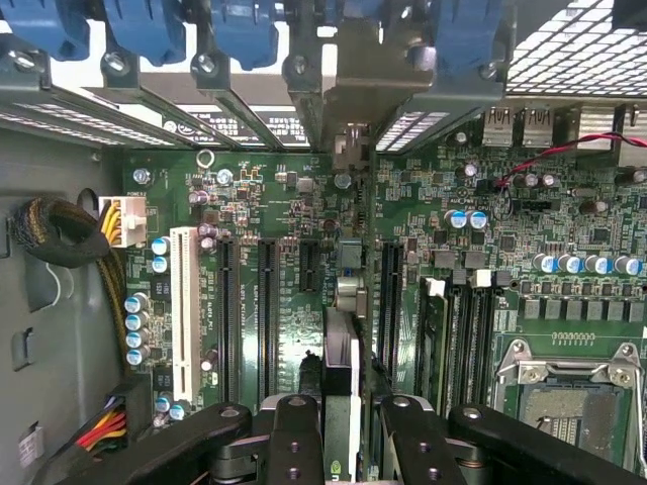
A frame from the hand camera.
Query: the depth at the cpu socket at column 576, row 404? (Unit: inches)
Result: The depth is 8.0 inches.
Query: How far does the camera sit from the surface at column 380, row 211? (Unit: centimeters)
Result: The surface at column 380, row 211 sits about 19.7 centimeters away.
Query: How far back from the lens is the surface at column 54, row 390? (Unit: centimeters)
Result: 16.4 centimeters from the camera.
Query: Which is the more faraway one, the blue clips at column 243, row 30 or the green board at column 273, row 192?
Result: The more distant is the green board.
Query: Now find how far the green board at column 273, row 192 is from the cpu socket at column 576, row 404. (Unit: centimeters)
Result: Approximately 19.1 centimeters.
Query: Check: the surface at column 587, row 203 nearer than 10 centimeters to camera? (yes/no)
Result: No.
